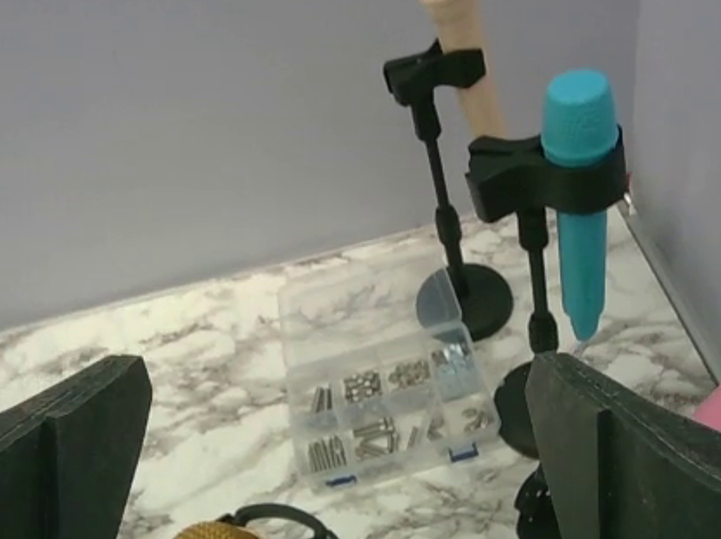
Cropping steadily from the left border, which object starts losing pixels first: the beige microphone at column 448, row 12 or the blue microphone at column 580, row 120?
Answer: the beige microphone
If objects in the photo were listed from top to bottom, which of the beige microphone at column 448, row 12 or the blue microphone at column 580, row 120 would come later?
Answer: the blue microphone
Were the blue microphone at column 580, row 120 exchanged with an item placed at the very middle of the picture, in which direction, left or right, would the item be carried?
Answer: right
